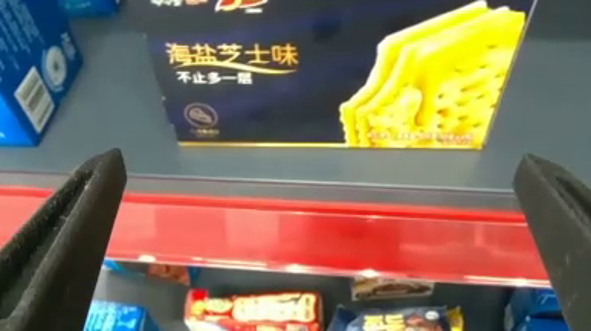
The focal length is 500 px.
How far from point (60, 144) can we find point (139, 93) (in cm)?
5.3

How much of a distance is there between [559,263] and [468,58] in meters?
0.128

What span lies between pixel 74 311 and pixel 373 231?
0.169 metres

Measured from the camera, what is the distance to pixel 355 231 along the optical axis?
242mm

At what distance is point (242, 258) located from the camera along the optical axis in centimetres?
25.6

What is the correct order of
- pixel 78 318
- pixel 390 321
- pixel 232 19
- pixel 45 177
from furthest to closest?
1. pixel 390 321
2. pixel 45 177
3. pixel 232 19
4. pixel 78 318

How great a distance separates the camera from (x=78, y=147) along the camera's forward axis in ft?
0.874

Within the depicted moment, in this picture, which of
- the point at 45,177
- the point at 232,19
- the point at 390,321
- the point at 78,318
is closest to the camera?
the point at 78,318

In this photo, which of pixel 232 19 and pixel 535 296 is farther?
pixel 535 296

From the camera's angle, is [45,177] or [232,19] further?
[45,177]

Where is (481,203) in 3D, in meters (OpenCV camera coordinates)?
(0.088, 0.018, 0.238)

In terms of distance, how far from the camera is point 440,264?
246mm

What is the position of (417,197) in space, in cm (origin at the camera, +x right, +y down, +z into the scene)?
(5.8, 1.6, 24.0)

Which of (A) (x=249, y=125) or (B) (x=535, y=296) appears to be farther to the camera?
(B) (x=535, y=296)

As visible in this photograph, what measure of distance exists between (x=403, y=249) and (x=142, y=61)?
19.3 centimetres

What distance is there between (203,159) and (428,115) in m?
0.113

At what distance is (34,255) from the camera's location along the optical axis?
3.53 inches

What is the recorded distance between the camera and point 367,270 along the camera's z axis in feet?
0.831

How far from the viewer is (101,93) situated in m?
0.294

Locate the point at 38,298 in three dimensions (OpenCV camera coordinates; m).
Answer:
(-0.042, 0.022, 0.080)

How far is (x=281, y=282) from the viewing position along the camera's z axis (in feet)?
1.914

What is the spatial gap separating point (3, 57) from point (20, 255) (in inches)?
7.54

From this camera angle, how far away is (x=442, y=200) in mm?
239
